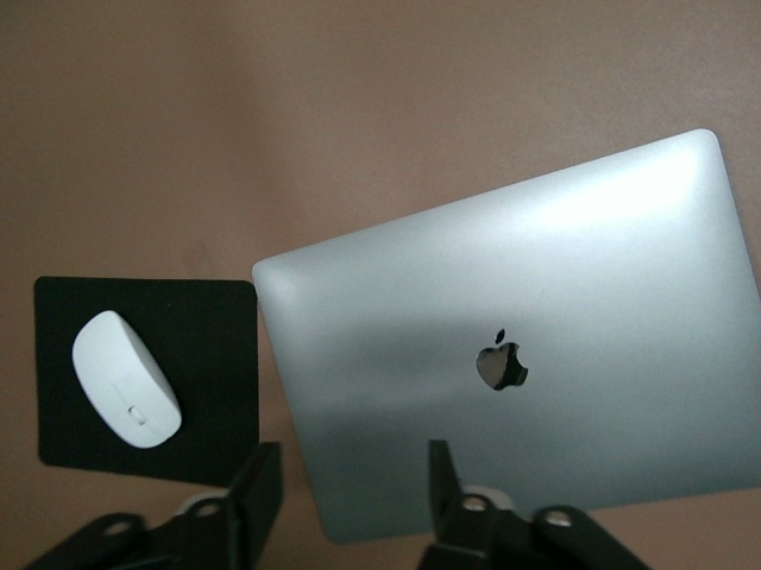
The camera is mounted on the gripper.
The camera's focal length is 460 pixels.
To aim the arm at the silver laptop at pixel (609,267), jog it 0.15 metres right and 0.07 metres up.
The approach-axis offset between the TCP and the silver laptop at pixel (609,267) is 0.12 metres.
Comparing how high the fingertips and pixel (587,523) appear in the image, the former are higher.
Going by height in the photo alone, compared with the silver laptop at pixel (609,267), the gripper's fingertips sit lower.
